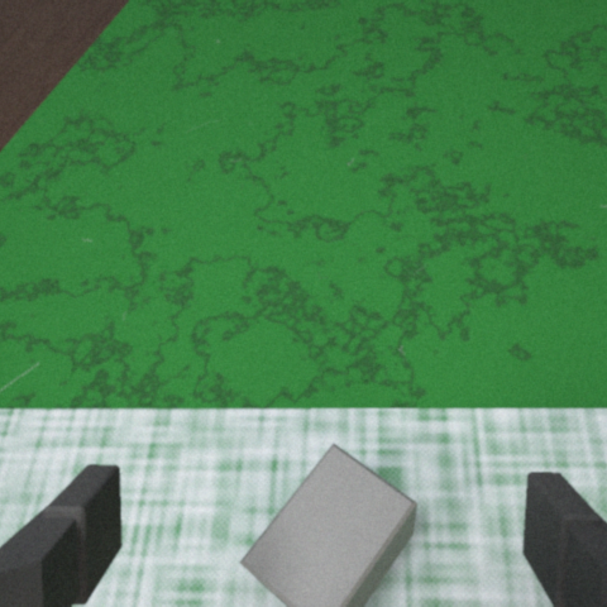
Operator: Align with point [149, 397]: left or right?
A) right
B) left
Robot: B) left
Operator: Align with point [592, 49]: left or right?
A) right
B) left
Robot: A) right
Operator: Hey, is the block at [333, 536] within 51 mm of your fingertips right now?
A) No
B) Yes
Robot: A) No
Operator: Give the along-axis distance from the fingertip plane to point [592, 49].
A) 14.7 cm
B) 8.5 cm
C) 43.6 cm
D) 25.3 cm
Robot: D) 25.3 cm
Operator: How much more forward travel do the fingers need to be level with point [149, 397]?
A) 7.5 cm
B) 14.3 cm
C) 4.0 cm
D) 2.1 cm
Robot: B) 14.3 cm
